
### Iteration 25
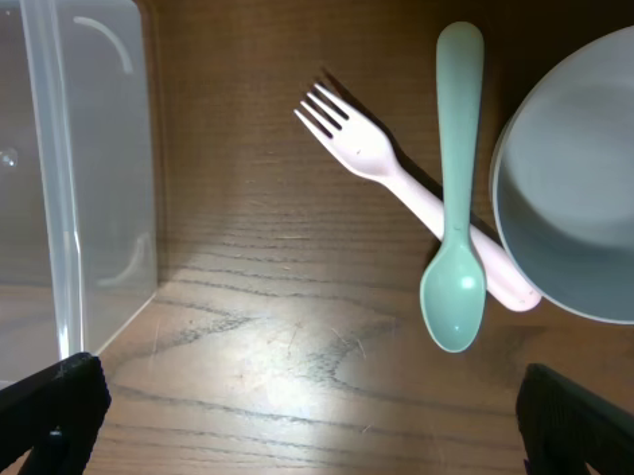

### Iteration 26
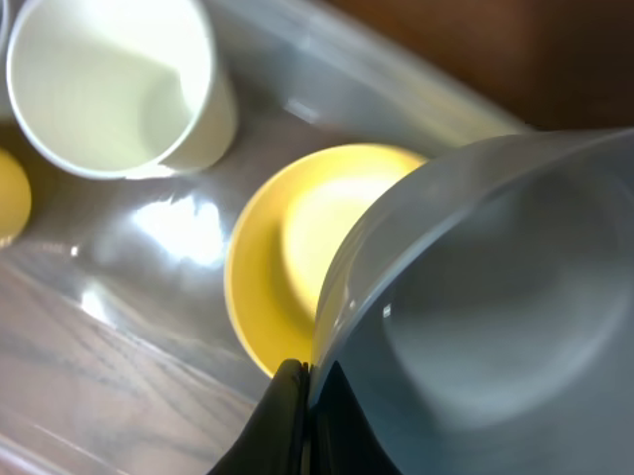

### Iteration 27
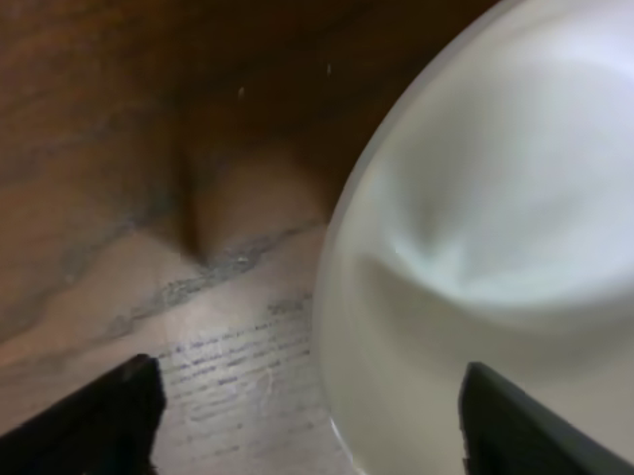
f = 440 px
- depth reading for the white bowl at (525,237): 11.5 cm
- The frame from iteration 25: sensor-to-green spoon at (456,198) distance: 22.3 cm
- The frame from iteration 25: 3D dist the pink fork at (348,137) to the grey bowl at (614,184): 13.4 cm
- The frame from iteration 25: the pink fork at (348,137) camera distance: 22.3 cm
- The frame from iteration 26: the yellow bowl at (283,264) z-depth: 23.0 cm
